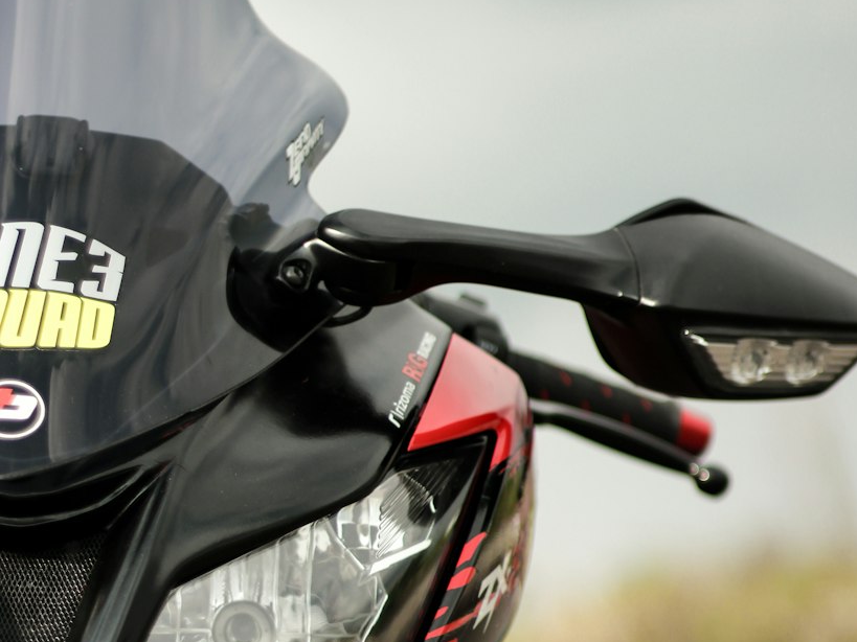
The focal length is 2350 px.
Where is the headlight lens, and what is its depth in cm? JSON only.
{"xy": [292, 608], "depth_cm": 93.2}
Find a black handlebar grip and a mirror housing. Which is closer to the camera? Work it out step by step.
Black handlebar grip: pixel (612, 403), depth ≈ 134.8 cm
Mirror housing: pixel (629, 290), depth ≈ 98.3 cm
Compare the depths: 98.3 < 134.8
Answer: mirror housing
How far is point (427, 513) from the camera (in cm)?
97.1
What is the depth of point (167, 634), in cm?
90.1
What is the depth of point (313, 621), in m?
0.935
